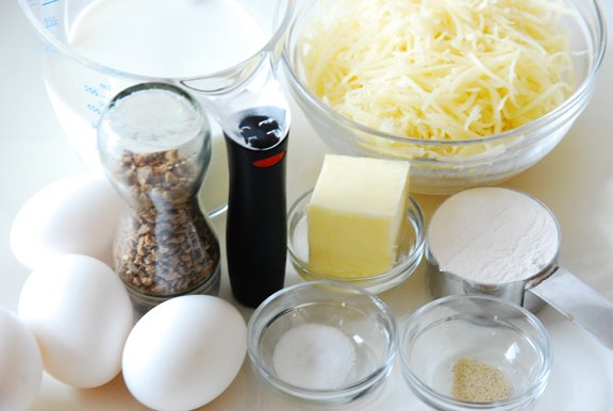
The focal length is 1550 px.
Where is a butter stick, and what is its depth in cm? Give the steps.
Location: (357, 215)
Edges: (337, 276), (375, 159)
Size in the image = sqrt((375 - 337)^2 + (276 - 159)^2) = 123 px
Actual size: about 5.4 cm
Depth = focal length * actual size / size in the image = 1550 * 5.4 / 123 = 68.0 cm
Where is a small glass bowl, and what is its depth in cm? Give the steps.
Location: (322, 342)
Edges: (247, 338), (396, 344)
Size in the image = sqrt((396 - 247)^2 + (344 - 338)^2) = 149 px
Actual size: about 6.5 cm
Depth = focal length * actual size / size in the image = 1550 * 6.5 / 149 = 67.6 cm
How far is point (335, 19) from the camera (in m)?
0.763
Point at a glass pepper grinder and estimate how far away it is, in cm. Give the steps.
Location: (160, 194)
Edges: (147, 83), (170, 296)
Size in the image = sqrt((170 - 147)^2 + (296 - 83)^2) = 214 px
Actual size: about 8.8 cm
Depth = focal length * actual size / size in the image = 1550 * 8.8 / 214 = 63.7 cm
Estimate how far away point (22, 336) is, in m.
0.613
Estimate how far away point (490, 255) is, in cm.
67.9
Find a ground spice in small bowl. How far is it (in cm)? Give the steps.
Location: (478, 382)
Edges: (452, 372), (510, 392)
Size in the image = sqrt((510 - 452)^2 + (392 - 372)^2) = 61 px
Actual size: about 2.6 cm
Depth = focal length * actual size / size in the image = 1550 * 2.6 / 61 = 66.1 cm
